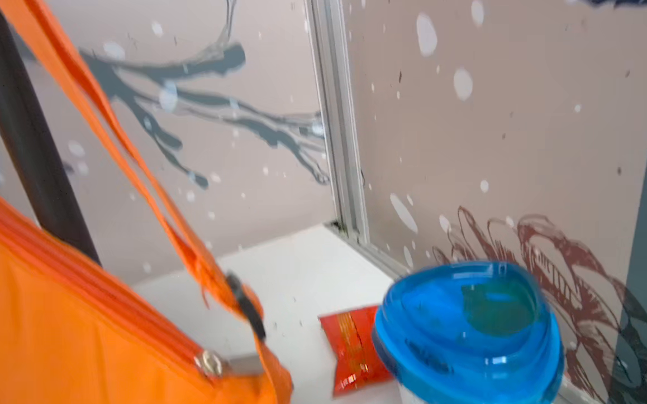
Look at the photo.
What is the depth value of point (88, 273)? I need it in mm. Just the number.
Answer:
175
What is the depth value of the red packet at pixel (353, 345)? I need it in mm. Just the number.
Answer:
296
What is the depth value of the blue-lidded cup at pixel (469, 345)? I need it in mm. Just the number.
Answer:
165
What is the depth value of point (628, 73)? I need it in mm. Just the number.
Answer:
193
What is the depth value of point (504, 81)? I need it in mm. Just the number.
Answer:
276
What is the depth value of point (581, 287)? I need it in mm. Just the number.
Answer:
257
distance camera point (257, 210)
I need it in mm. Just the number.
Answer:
587
